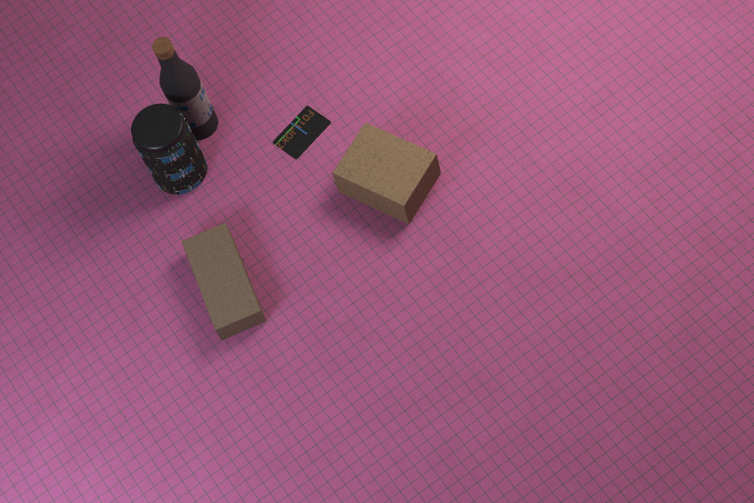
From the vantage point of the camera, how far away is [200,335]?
7.498ft

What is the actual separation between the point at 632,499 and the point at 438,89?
0.735 meters

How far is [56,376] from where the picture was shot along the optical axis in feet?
7.516

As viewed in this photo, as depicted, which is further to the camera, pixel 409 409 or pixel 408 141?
pixel 408 141

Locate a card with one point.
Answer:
[301,132]

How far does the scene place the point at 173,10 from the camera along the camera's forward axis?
8.401 ft

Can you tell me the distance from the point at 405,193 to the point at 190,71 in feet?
1.256

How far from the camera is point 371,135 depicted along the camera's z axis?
232.3 centimetres

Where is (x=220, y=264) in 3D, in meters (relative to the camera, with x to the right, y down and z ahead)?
(-0.238, 0.020, 2.287)

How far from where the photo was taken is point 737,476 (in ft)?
6.799

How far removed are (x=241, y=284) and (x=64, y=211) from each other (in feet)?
1.155

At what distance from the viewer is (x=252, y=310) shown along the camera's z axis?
2245 millimetres

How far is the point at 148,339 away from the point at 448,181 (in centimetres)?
52.1

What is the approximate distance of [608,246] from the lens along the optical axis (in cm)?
225.2

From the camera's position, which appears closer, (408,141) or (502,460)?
(502,460)

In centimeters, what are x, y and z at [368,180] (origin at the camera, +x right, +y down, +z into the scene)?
(-1.3, -10.8, 228.9)

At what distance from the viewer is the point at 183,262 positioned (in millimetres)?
2345
